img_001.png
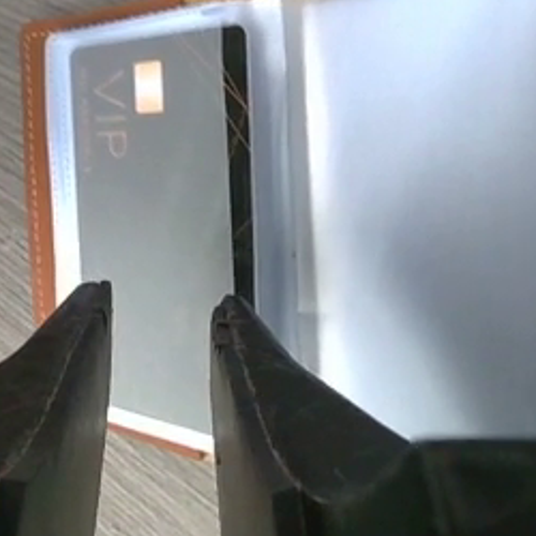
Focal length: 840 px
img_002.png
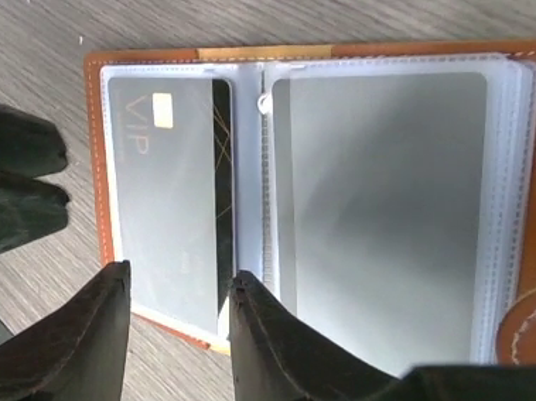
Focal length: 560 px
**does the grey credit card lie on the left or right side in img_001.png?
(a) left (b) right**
a

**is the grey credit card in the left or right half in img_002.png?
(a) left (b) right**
a

